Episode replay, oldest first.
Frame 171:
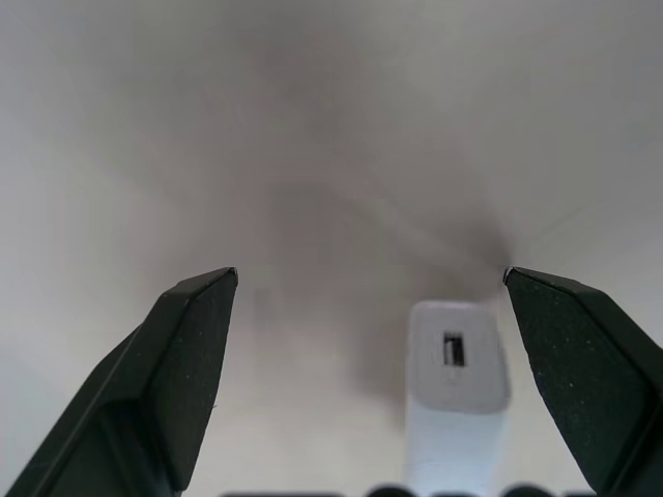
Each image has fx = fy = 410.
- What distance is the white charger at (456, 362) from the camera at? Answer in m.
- 0.093 metres
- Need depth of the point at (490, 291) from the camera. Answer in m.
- 0.108 metres
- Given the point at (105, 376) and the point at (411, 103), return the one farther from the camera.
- the point at (411, 103)
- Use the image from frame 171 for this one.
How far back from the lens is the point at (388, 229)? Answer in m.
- 0.103 metres
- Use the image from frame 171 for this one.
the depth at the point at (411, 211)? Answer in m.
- 0.100 metres
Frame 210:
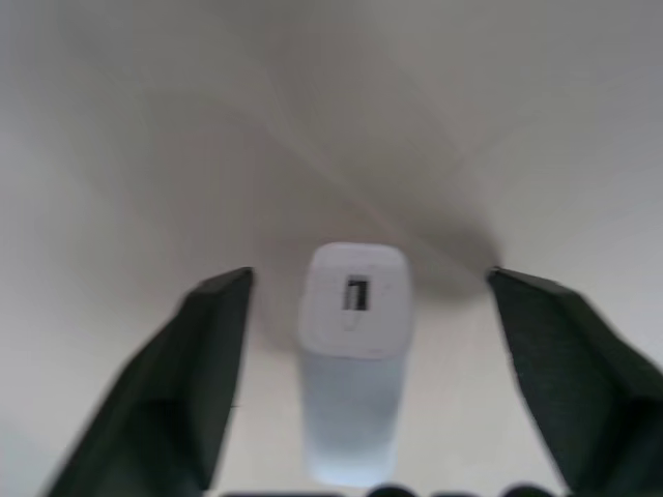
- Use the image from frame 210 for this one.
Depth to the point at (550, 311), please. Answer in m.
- 0.078 metres
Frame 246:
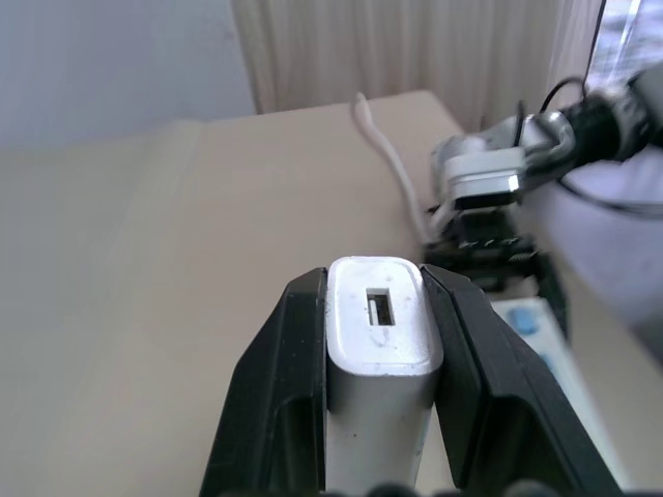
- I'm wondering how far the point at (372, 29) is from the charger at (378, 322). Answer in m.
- 1.499 metres
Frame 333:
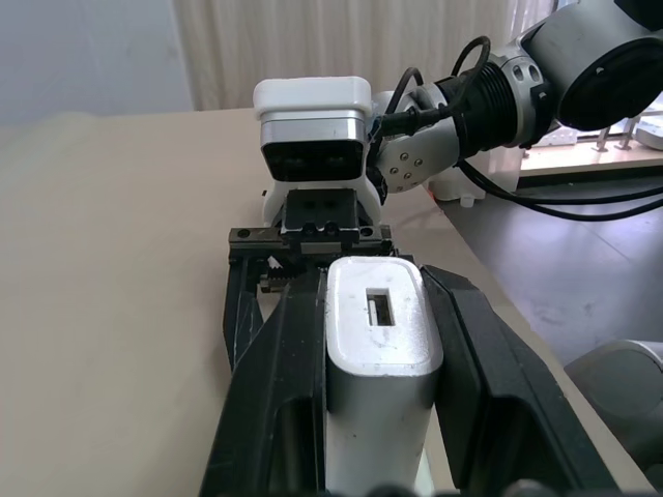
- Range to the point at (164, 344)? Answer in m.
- 0.222 metres
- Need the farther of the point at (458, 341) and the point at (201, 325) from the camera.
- the point at (201, 325)
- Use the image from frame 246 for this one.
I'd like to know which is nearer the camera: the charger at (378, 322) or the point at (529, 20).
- the charger at (378, 322)
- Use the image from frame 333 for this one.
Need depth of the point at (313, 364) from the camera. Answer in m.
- 0.066 metres
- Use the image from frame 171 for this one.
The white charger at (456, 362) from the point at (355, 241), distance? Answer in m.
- 0.038 metres
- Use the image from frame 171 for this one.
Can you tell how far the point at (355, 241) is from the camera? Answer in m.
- 0.106 metres
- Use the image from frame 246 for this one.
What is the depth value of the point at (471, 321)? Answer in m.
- 0.072 metres
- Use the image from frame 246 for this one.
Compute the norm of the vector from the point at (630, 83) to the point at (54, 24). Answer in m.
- 1.090 metres
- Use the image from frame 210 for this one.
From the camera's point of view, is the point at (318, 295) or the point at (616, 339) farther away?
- the point at (318, 295)
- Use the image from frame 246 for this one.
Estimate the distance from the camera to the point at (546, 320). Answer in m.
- 0.244 metres
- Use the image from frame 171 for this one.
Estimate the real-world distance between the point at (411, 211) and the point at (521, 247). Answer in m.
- 0.029 metres
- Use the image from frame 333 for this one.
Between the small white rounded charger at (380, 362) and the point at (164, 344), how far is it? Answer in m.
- 0.180 metres
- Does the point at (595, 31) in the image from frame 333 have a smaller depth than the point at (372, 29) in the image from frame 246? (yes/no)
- yes
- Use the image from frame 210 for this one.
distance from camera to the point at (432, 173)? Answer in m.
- 0.092 metres
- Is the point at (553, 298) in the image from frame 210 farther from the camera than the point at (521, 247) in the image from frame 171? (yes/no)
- no
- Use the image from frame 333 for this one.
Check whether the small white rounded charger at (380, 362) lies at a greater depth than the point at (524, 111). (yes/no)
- no
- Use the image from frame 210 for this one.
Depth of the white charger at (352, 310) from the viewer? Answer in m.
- 0.088 metres
